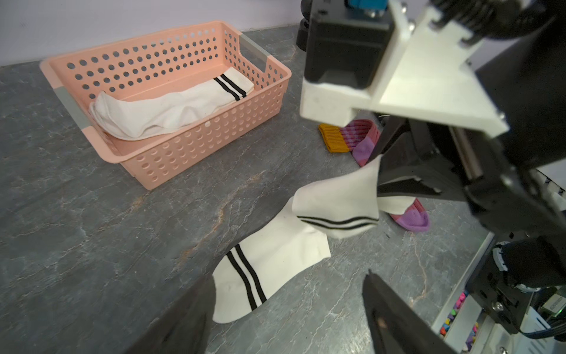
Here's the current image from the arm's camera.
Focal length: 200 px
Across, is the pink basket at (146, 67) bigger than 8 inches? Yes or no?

Yes

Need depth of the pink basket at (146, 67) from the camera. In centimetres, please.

Around 35.9 centimetres

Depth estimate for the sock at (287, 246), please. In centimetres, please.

Around 27.5 centimetres

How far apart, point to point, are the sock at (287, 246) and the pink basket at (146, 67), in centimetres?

Around 38.5 centimetres

